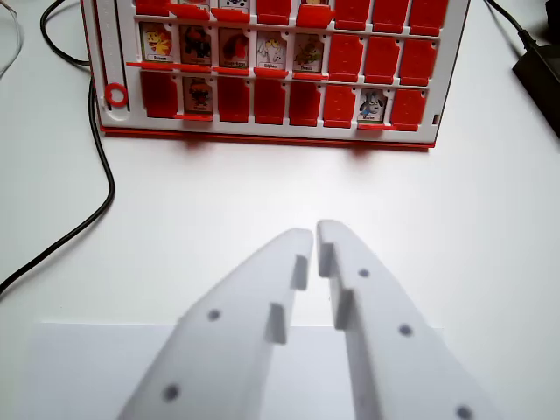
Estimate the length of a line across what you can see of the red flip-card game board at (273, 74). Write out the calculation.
Real span ~ 30.4 cm
Edges: (93, 74), (452, 74)
Span in pixels = 452 - 93 = 359 px
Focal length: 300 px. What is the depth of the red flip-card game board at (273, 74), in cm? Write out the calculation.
Depth = focal length * real span / span in pixels = 300 * 30.4 / 359 = 25.4 cm
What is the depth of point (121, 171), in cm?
26.2
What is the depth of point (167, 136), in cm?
28.1
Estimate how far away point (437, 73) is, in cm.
26.3
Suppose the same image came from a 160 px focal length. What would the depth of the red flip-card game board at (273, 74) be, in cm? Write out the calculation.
Depth = focal length * real span / span in pixels = 160 * 30.4 / 359 = 13.5 cm
